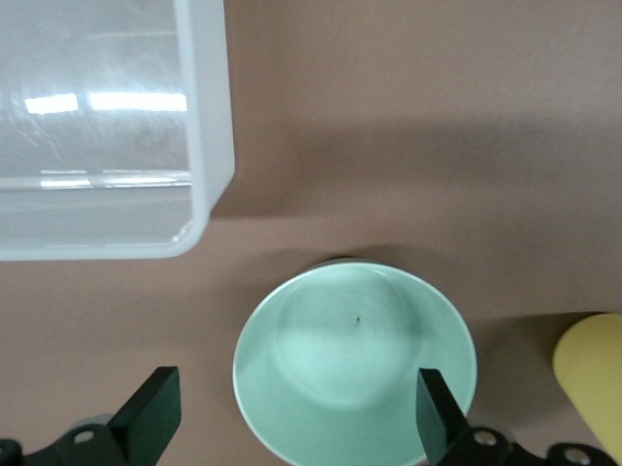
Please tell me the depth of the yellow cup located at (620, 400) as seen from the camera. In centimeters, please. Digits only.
19.2
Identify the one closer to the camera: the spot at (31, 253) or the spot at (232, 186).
spot at (31, 253)
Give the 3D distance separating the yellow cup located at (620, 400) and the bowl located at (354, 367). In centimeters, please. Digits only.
13.3
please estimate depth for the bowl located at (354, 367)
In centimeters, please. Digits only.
25.3
